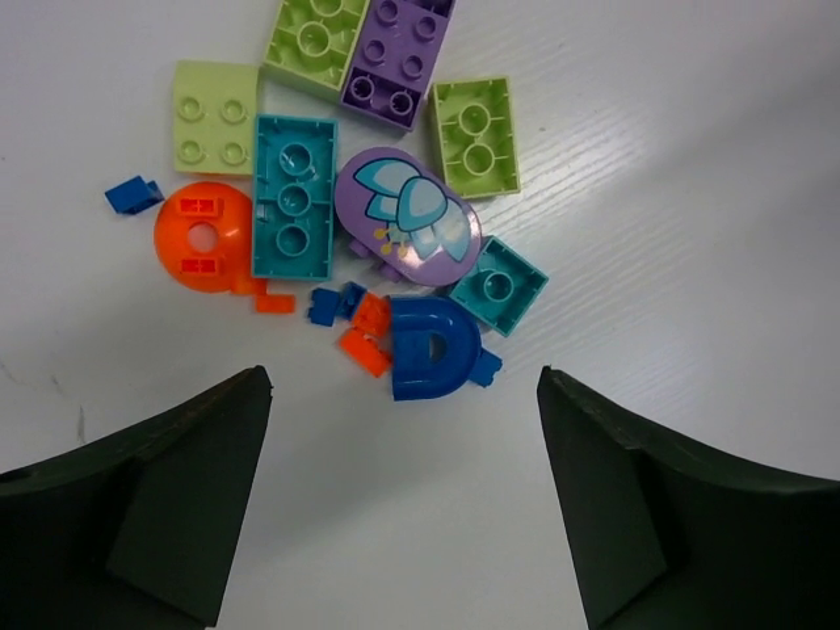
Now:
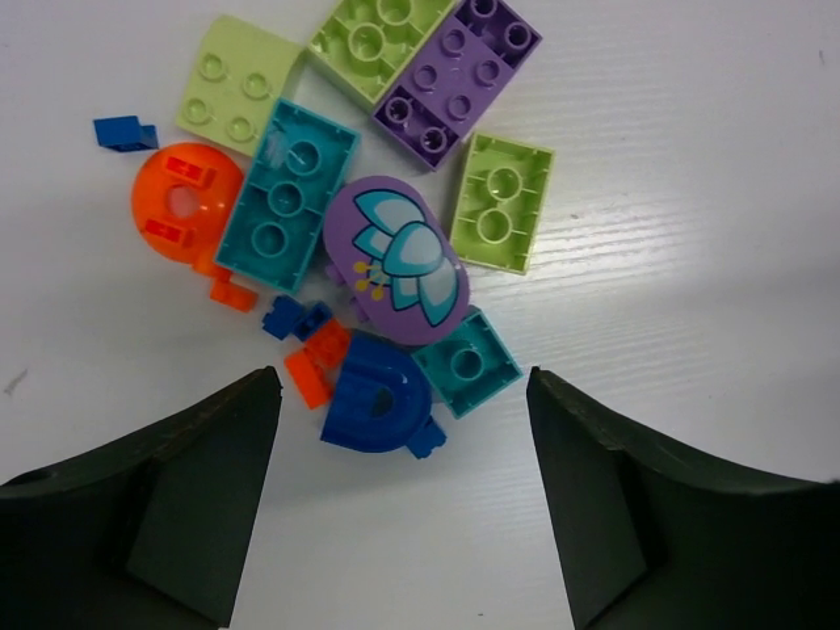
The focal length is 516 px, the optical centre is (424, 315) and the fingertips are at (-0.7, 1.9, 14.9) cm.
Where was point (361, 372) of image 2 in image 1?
[411, 327]
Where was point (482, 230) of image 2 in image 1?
[470, 166]
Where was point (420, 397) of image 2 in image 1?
[468, 331]
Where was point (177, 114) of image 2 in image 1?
[173, 161]
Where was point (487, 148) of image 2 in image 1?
[449, 95]
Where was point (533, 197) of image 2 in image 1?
[503, 123]
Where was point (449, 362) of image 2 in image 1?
[483, 291]
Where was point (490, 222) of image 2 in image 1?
[473, 158]
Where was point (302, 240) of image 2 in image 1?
[321, 231]
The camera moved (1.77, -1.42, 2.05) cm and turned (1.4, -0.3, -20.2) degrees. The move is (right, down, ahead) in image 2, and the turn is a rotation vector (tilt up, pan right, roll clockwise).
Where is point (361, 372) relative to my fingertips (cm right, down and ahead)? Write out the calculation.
In image 1: (411, 327)
Lens distortion: small
With the camera's turn undone = (411, 327) rotated by (-1.4, 0.3, 20.2) degrees = (408, 335)
Shift in x = 408 - 361 = 47 px
Pixels from centre = 408 - 424 = -16 px
Depth = (focal length * move right - pixels from centre * move ahead) / shift = (516 * 1.77 - (-16) * 2.05) / 47 = (913.32 - (-32.8)) / 47 = 946.12 / 47 = 20.1 cm
Right of the camera = (x - centre x) * depth / focal length = (361 - 424) * 20.1 / 516 = -2.5 cm
Down from the camera = (y - centre y) * depth / focal length = (372 - 315) * 20.1 / 516 = 2.2 cm
From the fingertips = (right, down, depth) - fingertips = (-2.5, 2.2, 20.1) - (-0.7, 1.9, 14.9) = (-1.8, 0.3, 5.2) cm
Between the fingers? no
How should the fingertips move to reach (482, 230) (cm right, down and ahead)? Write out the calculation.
In image 1: (470, 166)
Lens distortion: small
With the camera's turn undone = (470, 166) rotated by (-1.4, 0.3, 20.2) degrees = (519, 205)
Shift in x = 519 - 482 = 37 px
Pixels from centre = 519 - 424 = 95 px
Depth = (focal length * move right - pixels from centre * move ahead) / shift = (516 * 1.77 - 95 * 2.05) / 37 = (913.32 - 194.75) / 37 = 718.57 / 37 = 19.4 cm
Right of the camera = (x - centre x) * depth / focal length = (482 - 424) * 19.4 / 516 = 2.2 cm
Down from the camera = (y - centre y) * depth / focal length = (230 - 315) * 19.4 / 516 = -3.2 cm
From the fingertips = (right, down, depth) - fingertips = (2.2, -3.2, 19.4) - (-0.7, 1.9, 14.9) = (2.9, -5.1, 4.5) cm
Between the fingers? no
